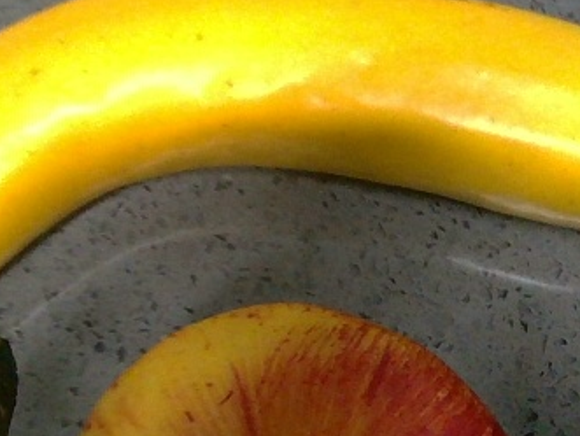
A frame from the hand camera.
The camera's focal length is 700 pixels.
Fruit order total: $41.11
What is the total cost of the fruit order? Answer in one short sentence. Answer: The fruit order costs $41.11.
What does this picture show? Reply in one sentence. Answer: A yellow banana curves above a red and yellow apple on a grey speckled surface.
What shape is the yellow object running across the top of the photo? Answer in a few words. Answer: Long and curved
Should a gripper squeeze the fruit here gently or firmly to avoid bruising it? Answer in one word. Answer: Gently
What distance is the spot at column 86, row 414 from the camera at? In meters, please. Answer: 0.146 m
